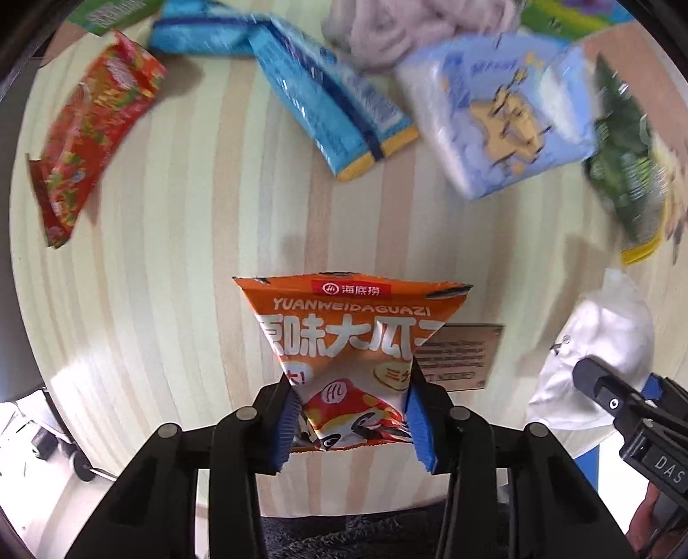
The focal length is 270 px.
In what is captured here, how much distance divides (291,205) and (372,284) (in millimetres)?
84

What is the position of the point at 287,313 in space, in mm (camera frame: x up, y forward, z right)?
(-12, 96, -20)

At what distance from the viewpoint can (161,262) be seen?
0.514ft

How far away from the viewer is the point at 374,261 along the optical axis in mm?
163

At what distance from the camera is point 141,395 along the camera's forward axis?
7.22 inches

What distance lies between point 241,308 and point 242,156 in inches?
3.73

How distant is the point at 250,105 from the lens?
13.6cm

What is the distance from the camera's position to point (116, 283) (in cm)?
15.7

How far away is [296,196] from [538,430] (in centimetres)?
16.1

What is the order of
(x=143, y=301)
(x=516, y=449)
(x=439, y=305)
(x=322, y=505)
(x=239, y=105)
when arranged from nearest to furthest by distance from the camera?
(x=516, y=449) < (x=439, y=305) < (x=239, y=105) < (x=143, y=301) < (x=322, y=505)

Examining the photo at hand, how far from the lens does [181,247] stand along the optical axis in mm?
155

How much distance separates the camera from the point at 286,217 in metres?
0.155

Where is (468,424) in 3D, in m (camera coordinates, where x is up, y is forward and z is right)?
(-0.044, 0.070, 0.038)

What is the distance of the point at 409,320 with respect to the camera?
0.096 meters

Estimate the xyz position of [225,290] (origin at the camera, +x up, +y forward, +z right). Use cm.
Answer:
(-0.7, 16.3, -7.5)

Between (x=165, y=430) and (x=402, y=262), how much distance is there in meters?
0.149

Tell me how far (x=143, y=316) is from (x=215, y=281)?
0.242 feet

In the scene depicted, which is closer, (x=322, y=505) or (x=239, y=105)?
(x=239, y=105)

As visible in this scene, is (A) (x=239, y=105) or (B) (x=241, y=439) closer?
(B) (x=241, y=439)

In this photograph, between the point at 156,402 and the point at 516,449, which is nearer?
the point at 516,449

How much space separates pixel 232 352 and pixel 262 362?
0.073 ft

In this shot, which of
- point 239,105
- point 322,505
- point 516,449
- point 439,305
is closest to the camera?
point 516,449

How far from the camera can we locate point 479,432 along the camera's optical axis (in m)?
0.066
